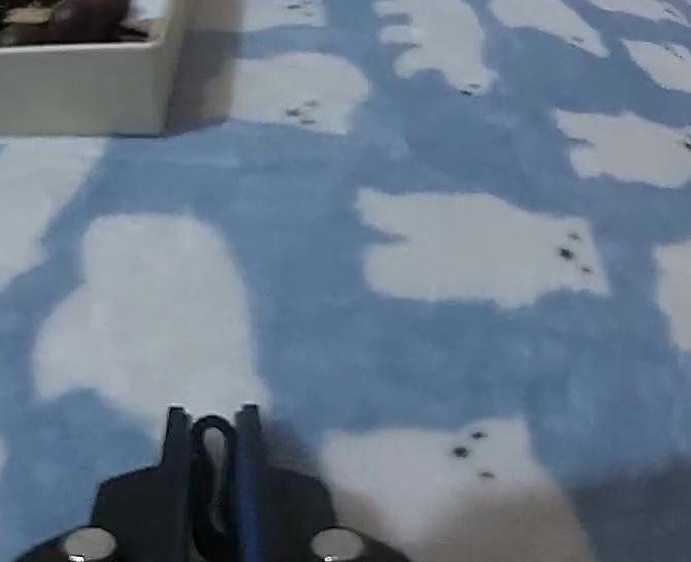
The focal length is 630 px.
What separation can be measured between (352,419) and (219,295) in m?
0.045

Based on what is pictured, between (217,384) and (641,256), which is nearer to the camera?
(217,384)

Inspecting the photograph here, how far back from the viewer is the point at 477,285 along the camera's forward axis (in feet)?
0.543

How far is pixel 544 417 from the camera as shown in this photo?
0.141 m

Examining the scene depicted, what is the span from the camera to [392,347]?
0.149 metres

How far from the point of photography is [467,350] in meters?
0.151

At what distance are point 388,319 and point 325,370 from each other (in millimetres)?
22

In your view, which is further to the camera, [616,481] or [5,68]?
[5,68]

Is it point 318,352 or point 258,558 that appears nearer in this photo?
point 258,558

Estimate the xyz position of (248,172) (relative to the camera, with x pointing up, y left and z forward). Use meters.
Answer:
(0.032, 0.028, 0.181)

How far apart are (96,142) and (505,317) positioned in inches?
5.20

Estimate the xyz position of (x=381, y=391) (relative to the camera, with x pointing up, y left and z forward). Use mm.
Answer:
(-25, -9, 140)

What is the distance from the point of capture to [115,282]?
14.7cm

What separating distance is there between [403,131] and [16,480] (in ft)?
0.513

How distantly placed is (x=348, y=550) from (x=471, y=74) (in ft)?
0.657

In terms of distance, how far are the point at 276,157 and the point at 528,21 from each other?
165mm

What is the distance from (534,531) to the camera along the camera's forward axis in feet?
0.402

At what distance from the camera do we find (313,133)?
19.7 centimetres

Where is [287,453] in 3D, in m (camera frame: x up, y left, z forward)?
(-0.036, 0.011, 0.126)

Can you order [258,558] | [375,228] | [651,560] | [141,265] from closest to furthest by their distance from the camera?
[258,558]
[651,560]
[141,265]
[375,228]

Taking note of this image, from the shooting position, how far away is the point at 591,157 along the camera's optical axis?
21.2cm

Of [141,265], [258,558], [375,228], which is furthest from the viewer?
[375,228]

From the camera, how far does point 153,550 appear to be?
0.077 metres
